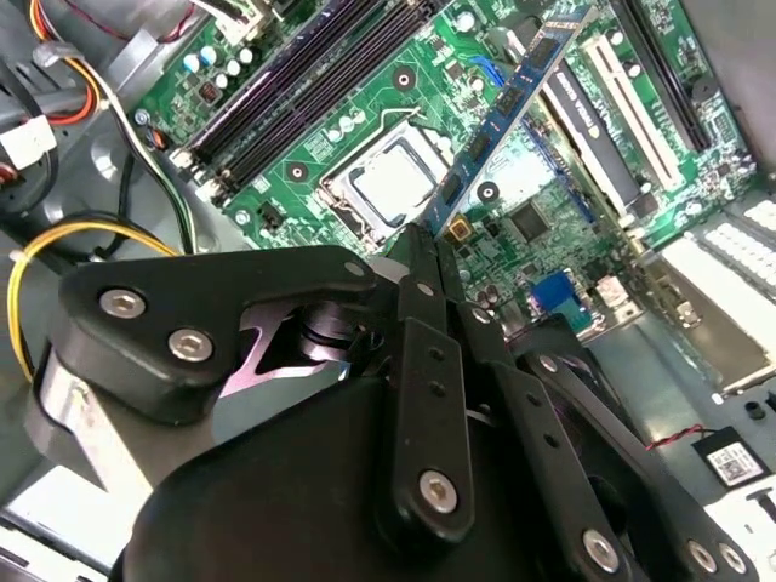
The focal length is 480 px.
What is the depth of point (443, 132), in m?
0.25
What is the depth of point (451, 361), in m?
0.09
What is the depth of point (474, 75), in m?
0.24
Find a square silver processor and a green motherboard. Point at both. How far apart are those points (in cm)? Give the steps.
Square silver processor: pixel (389, 184), depth ≈ 26.0 cm
Green motherboard: pixel (537, 218), depth ≈ 27.2 cm
Difference across the image ≈ 8.5 cm
Depth difference = 27.2 - 26.0 = 1.2 cm
Straight-line distance = sqrt(difference across the image^2 + depth difference^2) = sqrt(8.5^2 + 1.2^2) = 8.6 cm
